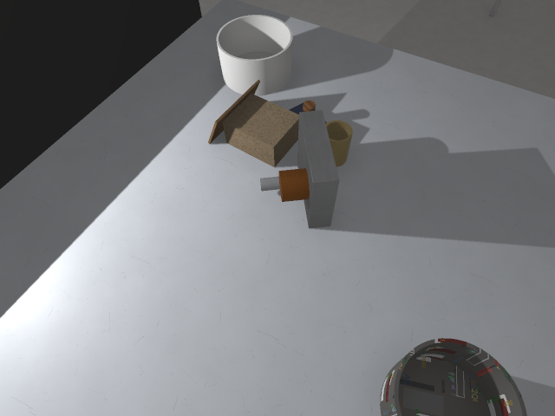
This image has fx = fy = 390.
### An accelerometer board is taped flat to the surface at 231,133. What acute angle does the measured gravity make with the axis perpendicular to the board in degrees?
about 90 deg

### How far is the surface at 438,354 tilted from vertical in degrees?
about 2 deg

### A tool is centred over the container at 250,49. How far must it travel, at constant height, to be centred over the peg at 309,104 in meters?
about 0.17 m

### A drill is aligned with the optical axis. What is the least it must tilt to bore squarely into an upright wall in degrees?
about 57 deg

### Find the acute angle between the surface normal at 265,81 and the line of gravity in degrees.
about 89 deg

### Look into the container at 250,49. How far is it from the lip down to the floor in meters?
about 0.07 m

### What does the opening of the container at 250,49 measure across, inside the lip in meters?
about 0.13 m

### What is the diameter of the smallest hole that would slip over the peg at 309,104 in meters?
about 0.02 m

